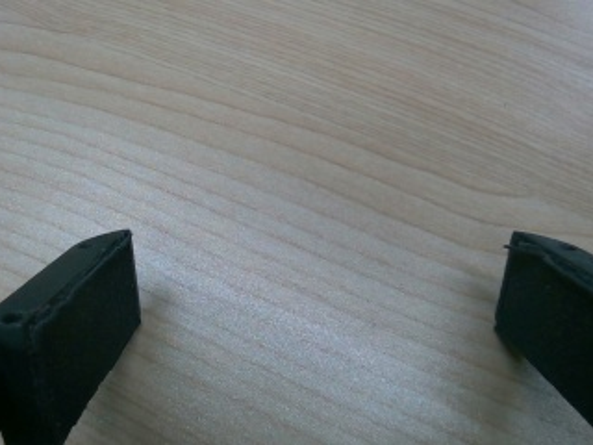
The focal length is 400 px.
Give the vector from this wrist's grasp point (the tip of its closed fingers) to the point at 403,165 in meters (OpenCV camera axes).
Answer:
(0.027, -0.023, 0.007)

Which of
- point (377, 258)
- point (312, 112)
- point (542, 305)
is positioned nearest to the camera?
point (542, 305)

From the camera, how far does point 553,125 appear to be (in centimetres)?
12.8

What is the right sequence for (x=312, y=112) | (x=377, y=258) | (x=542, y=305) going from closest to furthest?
1. (x=542, y=305)
2. (x=377, y=258)
3. (x=312, y=112)

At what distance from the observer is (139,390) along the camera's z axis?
0.295 ft

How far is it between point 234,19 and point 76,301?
0.404ft

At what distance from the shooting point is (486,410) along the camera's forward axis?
0.297ft

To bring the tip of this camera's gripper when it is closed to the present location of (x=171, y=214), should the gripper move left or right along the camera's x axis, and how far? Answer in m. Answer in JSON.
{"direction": "left", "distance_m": 0.039}

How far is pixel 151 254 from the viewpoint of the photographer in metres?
0.10

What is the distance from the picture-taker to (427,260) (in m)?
0.11

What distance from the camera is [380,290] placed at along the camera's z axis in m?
0.10

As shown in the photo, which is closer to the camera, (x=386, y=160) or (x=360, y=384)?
(x=360, y=384)

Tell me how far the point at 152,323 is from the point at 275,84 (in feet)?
0.28

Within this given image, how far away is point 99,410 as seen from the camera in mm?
88

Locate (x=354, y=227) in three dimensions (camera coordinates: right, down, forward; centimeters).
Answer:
(1.6, 0.1, 11.0)

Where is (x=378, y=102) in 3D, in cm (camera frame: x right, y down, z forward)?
(2.7, -3.9, 13.1)

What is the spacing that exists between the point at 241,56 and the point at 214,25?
20 mm

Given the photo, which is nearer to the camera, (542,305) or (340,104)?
(542,305)

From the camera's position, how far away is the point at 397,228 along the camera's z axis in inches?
4.35

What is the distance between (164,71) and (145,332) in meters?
0.09

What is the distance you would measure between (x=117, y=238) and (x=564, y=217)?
0.376 feet

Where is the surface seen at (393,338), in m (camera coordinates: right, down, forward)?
(0.023, 0.028, 0.097)

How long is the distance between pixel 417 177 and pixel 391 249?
0.98 inches

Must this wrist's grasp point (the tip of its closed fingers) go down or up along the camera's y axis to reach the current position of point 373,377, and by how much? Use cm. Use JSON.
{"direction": "down", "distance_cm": 2.9}

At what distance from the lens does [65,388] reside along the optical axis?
0.06 meters

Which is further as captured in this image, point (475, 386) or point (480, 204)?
point (480, 204)

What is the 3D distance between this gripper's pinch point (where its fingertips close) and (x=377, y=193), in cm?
2.3
